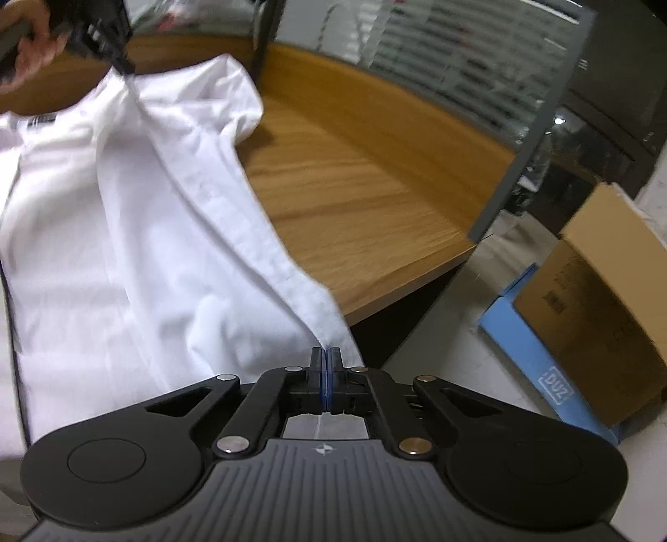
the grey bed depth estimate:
not visible
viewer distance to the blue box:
37.3 cm
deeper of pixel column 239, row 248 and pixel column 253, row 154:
pixel column 253, row 154
